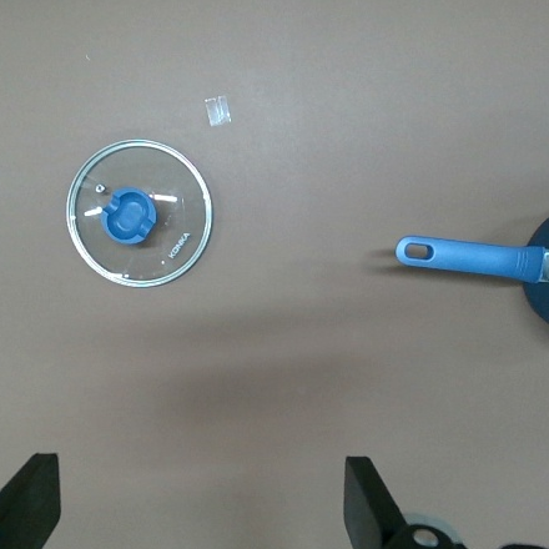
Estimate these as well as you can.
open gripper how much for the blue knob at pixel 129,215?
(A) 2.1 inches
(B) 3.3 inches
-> (A) 2.1 inches
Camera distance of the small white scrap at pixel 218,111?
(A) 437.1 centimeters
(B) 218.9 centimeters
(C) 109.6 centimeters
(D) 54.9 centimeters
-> (D) 54.9 centimeters
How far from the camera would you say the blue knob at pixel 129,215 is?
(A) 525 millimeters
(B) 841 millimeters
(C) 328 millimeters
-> (A) 525 millimeters
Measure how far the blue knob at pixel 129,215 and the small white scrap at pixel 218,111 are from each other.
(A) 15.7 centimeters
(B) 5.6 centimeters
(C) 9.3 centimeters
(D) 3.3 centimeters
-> (A) 15.7 centimeters
